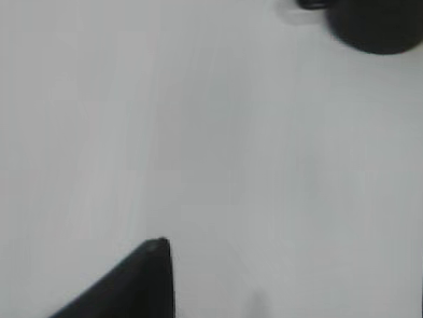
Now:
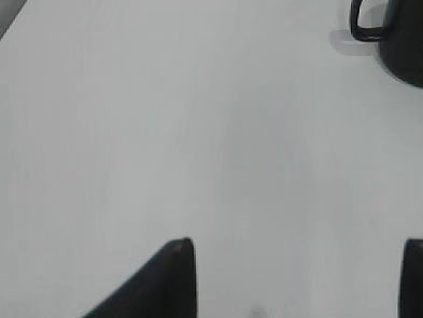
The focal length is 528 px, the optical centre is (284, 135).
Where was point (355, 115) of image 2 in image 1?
[307, 88]
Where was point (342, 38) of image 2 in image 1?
[287, 7]
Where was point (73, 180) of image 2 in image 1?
[15, 185]
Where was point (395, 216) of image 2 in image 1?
[355, 187]
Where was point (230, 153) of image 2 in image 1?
[182, 140]
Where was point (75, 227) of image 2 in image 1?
[23, 235]
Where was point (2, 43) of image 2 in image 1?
out of view
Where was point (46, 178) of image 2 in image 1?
out of view
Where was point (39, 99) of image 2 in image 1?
out of view
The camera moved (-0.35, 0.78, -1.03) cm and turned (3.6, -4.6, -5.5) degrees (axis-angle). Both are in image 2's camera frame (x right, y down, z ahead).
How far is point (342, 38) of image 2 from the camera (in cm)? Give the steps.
In image 1: (287, 7)
Lens distortion: small
With the camera's turn undone = (287, 7) rotated by (-3.6, 4.6, 5.5) degrees = (340, 44)
Parallax in y = 44 − 38 = 6 px, too small to triangulate
Depth by eye ≈ 46.4 cm
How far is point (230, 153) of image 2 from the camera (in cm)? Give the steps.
In image 1: (182, 140)
Lens distortion: small
With the camera's turn undone = (182, 140) rotated by (-3.6, 4.6, 5.5) degrees = (224, 165)
Parallax in y = 165 − 153 = 12 px
Pixels from centre = 165 − 135 = 30 px
Depth = (focal length × move down − pixels from centre × move ahead) / parallax = (528 × 0.78 − 30 × (-1.03)) / 12 = (411.84 − (-30.9)) / 12 = 442.74 / 12 = 36.9 cm
